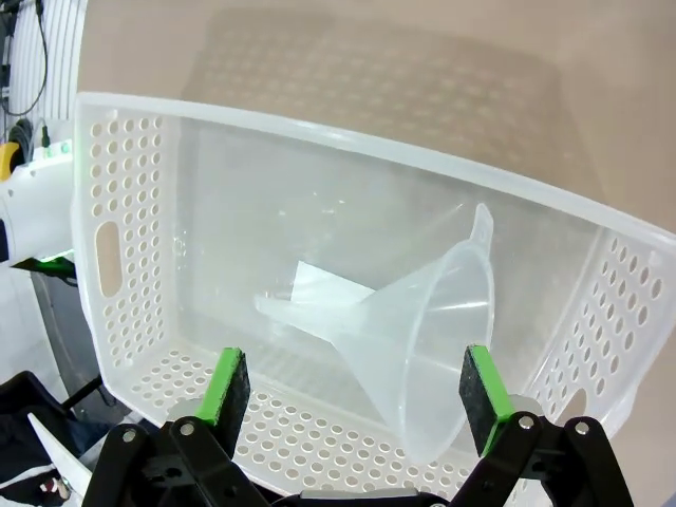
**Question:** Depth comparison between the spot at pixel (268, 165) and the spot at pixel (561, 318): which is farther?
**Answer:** The spot at pixel (268, 165).

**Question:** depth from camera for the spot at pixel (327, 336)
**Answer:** About 24.4 centimeters.

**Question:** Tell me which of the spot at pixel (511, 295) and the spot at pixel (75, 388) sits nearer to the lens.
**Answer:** The spot at pixel (511, 295).

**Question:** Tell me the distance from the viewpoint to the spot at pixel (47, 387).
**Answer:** About 212.9 centimeters.

